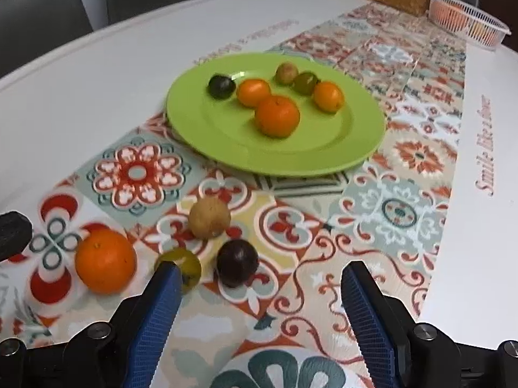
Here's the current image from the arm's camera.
[INFO] larger camera distance the white basket or the larger orange fruit @ (104, 259): the white basket
[INFO] the dark purple fruit @ (237, 259) width: 0.029 m
[INFO] farther target (the green plate, the dark purple fruit @ (237, 259)): the green plate
